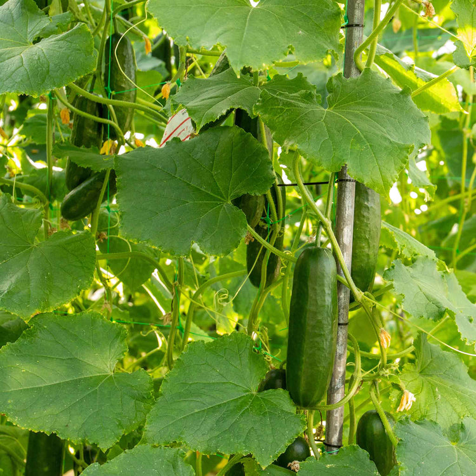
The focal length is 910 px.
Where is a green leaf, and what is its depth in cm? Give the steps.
Position in the image: (350, 127)
Opposite edges: (254, 110), (428, 140)
Apparent size = sqrt((428 - 254)**2 + (140 - 110)**2) = 177 px
True size ~ 17.2 cm
Distance from the camera = focal length * true size / apparent size = 910 * 17.2 / 177 = 88.4 cm
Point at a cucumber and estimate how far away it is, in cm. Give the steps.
Position in the image: (311, 327)
Opposite edges: (306, 407), (317, 247)
Apparent size = sqrt((317 - 306)**2 + (407 - 247)**2) = 160 px
True size ~ 16.6 cm
Distance from the camera = focal length * true size / apparent size = 910 * 16.6 / 160 = 94.4 cm
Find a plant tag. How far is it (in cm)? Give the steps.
Position in the image: (178, 127)
Opposite edges: (160, 146), (188, 116)
Apparent size = sqrt((188 - 160)**2 + (146 - 116)**2) = 41 px
True size ~ 4.8 cm
Distance from the camera = focal length * true size / apparent size = 910 * 4.8 / 41 = 106.5 cm
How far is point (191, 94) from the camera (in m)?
0.955
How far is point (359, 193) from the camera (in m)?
1.022
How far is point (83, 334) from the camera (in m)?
1.040
